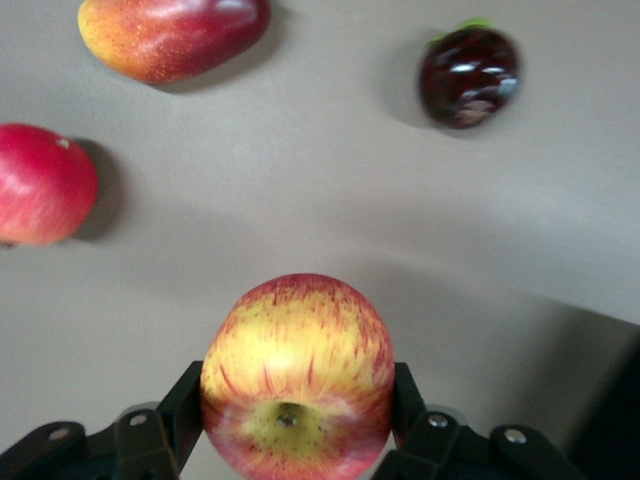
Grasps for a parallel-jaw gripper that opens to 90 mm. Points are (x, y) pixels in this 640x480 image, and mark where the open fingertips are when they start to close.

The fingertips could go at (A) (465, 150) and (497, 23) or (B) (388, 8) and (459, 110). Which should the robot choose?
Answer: A

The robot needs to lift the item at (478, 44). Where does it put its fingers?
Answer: [[422, 33], [494, 132]]

